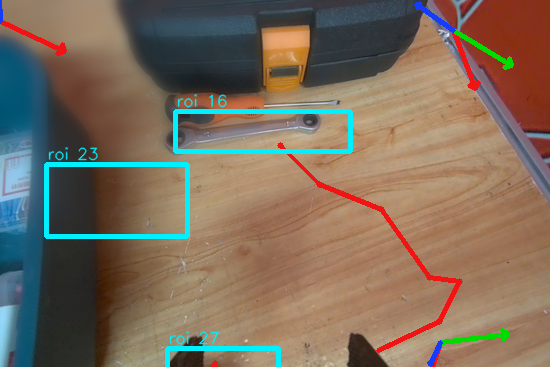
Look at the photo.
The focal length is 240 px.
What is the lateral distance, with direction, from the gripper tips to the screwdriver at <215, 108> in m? Left by 0.055 m.
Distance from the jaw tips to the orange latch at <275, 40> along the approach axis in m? Around 0.155 m.
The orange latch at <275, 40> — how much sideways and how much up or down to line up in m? Left by 0.003 m / up by 0.114 m.
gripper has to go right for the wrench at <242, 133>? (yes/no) No.
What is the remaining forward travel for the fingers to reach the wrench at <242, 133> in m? Around 0.162 m.
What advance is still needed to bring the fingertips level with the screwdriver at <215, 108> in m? Around 0.159 m.
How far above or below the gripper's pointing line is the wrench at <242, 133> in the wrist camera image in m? Up by 0.049 m.
